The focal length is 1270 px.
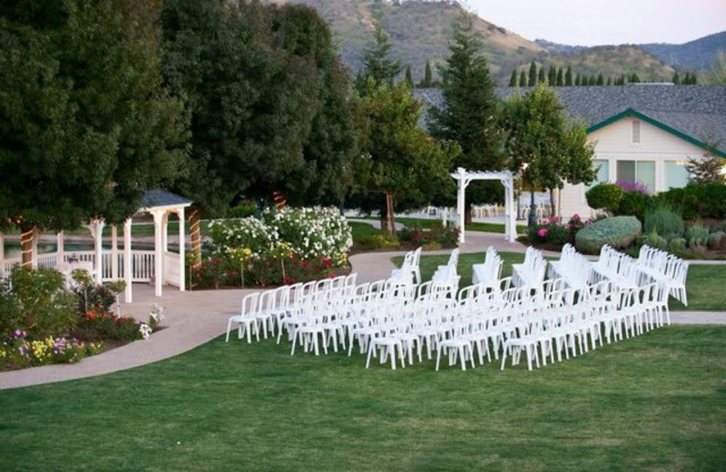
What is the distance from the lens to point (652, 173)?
159ft

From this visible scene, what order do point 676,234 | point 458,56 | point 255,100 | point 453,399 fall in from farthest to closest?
point 458,56, point 676,234, point 255,100, point 453,399

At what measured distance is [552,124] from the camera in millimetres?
40062

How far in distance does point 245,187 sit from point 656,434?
57.6 feet

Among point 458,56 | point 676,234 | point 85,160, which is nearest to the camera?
point 85,160

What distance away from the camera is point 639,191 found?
40.0 m

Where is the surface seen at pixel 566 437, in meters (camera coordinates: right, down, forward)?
(2.12, 2.10, 13.20)

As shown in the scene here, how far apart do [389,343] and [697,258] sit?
18.3 metres

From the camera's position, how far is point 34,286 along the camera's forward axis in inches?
758

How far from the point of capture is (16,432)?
1359cm

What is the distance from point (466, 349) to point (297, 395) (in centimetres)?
384

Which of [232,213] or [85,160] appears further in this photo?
[232,213]

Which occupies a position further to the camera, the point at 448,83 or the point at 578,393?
the point at 448,83

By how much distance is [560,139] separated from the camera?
40.2 metres

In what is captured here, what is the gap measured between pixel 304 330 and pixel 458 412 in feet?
15.5

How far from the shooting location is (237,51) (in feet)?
92.7

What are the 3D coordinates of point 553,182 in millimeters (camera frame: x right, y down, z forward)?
(6005, -1677, 40062)

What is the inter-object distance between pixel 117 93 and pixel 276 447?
8.66 metres

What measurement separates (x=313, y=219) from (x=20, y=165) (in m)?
13.1

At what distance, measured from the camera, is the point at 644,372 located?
17375mm

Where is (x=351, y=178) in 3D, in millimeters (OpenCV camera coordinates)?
(-316, -1603, 35281)

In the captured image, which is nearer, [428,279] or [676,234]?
[428,279]

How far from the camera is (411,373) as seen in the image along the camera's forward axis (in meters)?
17.1
